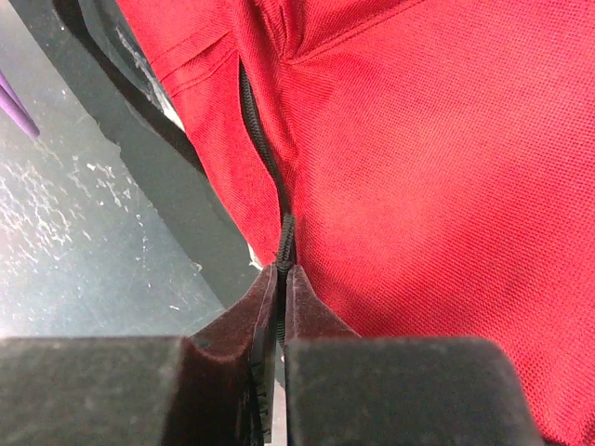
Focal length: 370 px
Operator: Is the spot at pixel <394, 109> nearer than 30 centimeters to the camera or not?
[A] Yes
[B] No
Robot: [A] Yes
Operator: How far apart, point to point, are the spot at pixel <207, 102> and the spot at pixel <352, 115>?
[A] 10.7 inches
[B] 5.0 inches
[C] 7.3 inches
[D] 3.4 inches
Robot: [D] 3.4 inches
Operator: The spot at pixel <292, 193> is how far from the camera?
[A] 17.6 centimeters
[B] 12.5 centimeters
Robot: [A] 17.6 centimeters
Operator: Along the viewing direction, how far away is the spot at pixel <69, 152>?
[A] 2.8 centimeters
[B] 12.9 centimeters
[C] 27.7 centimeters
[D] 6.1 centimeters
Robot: [C] 27.7 centimeters
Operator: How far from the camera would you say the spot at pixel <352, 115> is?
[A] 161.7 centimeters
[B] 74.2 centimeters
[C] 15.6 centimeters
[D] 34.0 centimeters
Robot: [C] 15.6 centimeters
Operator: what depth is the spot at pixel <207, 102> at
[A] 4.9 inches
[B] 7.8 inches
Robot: [B] 7.8 inches
